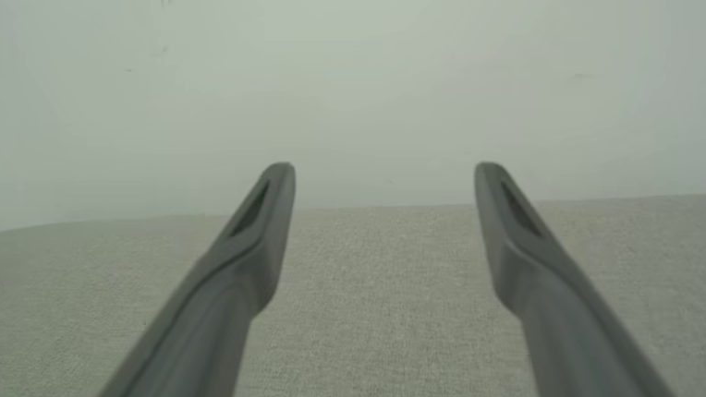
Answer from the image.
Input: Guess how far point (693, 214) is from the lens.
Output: about 15.1 in
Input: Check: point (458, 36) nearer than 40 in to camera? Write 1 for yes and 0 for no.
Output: 1
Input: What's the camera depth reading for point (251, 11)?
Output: about 23.8 in
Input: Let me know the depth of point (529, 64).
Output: about 21.8 in
